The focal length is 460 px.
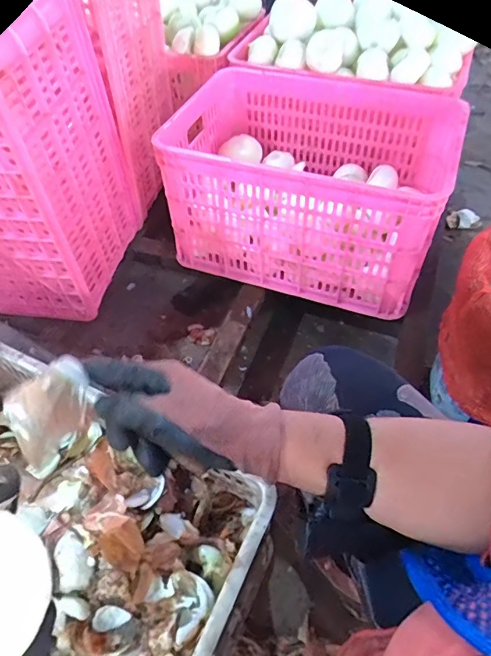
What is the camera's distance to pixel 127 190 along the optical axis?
3.228 feet

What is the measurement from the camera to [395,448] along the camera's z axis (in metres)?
0.344

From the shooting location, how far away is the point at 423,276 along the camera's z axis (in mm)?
1063

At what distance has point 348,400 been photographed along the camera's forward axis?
0.416 m

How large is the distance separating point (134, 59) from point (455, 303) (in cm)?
74.1

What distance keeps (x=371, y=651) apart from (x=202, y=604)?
185 mm

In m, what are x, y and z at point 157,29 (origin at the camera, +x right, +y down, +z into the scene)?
(-0.184, -0.623, 0.969)

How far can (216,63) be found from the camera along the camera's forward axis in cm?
102.7

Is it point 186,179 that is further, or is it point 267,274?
point 267,274

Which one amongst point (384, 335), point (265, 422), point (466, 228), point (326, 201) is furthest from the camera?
point (466, 228)

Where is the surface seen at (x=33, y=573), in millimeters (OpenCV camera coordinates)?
(-116, 134, 254)

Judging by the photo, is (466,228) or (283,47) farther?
(466,228)

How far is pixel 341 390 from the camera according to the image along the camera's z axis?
16.52 inches

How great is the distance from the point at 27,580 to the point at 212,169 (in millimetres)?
690

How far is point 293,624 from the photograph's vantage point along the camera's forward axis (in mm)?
719

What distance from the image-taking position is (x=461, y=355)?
0.710m

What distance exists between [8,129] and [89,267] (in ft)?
1.042

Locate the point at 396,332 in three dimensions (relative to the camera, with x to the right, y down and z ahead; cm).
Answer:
(33.3, 1.0, 102.3)

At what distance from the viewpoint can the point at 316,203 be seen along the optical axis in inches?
31.59

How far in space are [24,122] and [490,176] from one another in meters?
2.251

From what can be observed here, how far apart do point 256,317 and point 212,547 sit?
549 mm

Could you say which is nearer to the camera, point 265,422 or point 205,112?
point 265,422

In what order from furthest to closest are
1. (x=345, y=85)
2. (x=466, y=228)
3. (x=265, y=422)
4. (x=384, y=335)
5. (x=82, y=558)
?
1. (x=466, y=228)
2. (x=384, y=335)
3. (x=345, y=85)
4. (x=82, y=558)
5. (x=265, y=422)
